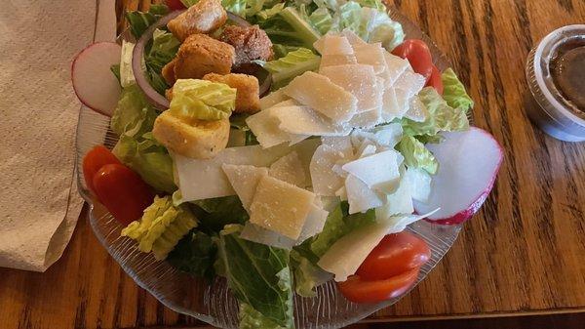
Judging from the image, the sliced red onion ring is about 6 centimetres long.
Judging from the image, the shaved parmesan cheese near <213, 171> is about 6 centimetres long.
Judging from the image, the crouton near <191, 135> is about 3 centimetres long.
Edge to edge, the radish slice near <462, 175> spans 3 centimetres.
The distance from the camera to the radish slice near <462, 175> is 39 centimetres.
